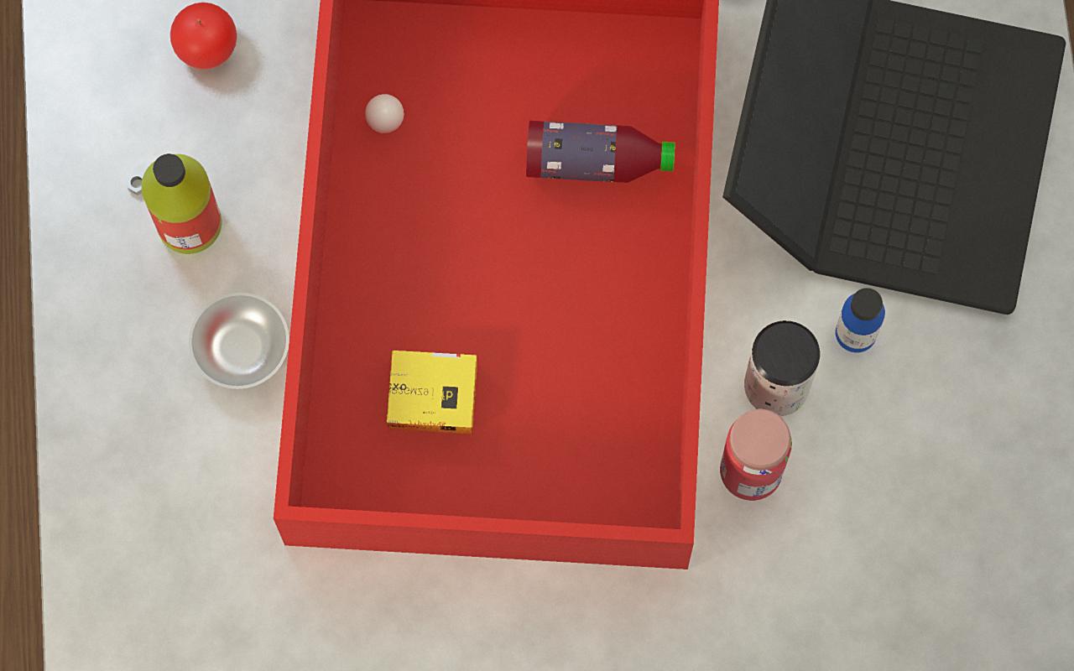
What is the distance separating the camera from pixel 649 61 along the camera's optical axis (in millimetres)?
2912

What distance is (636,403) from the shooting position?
2807 mm

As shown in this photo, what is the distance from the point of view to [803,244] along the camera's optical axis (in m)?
2.813

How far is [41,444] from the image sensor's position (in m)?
2.801

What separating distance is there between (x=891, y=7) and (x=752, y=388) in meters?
0.453

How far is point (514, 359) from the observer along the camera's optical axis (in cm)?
282.1

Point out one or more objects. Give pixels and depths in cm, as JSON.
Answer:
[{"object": "bottle", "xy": [860, 320], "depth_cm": 274.3}, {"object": "bowl", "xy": [238, 340], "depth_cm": 282.7}]

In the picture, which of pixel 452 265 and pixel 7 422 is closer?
pixel 452 265

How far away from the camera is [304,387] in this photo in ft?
9.002

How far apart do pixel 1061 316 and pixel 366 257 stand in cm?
70.9

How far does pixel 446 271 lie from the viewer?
284.8cm

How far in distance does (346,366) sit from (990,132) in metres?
0.704

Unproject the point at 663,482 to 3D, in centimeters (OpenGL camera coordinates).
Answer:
(12.6, -14.7, -278.4)

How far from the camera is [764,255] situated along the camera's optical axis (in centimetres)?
285.4

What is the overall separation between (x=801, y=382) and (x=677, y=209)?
26.9 cm

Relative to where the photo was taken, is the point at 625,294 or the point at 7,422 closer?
the point at 625,294

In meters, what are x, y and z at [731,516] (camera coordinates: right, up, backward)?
(0.193, -0.180, -2.777)
